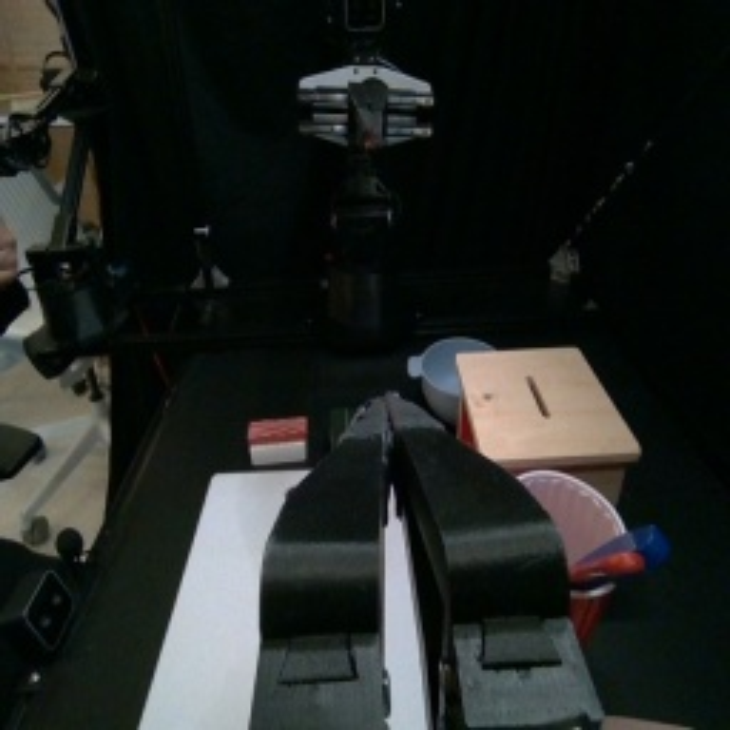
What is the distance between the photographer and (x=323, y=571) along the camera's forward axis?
7.2 centimetres

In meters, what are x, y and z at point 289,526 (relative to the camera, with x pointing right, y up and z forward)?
(-0.014, -0.022, 0.079)

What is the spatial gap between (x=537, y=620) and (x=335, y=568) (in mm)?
33

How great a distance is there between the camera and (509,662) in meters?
0.069

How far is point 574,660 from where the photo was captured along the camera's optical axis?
0.069 m

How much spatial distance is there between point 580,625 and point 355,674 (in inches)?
13.40

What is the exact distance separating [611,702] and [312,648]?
1.219 feet

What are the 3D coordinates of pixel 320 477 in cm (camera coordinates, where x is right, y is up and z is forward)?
(-1.0, -1.8, 9.4)

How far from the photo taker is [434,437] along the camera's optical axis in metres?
0.108

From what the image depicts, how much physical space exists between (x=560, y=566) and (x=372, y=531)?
0.102 feet

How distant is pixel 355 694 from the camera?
6.6cm

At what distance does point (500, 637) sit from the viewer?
7.1cm

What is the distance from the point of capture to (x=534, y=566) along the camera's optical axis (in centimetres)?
7.2

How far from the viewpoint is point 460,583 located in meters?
0.072

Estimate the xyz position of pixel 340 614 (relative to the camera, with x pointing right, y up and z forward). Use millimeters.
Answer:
(-4, -30, 72)

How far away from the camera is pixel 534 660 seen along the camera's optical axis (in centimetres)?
6.9
